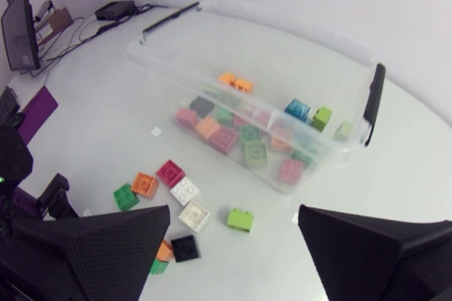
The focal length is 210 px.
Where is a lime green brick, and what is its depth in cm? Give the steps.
Pixel: (239, 219)
Edges: (227, 217), (252, 223)
Apparent size = √((252 - 227)² + (223 - 217)²) = 26 px
Actual size ≈ 3.2 cm
Depth = focal length · actual size / apparent size = 210 · 3.2 / 26 = 25.8 cm
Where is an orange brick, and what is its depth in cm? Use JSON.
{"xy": [145, 185], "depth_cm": 30.2}
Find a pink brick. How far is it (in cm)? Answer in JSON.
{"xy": [223, 139], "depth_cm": 27.8}
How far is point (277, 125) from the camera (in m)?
0.151
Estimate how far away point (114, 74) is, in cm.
46.7
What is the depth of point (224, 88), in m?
0.162
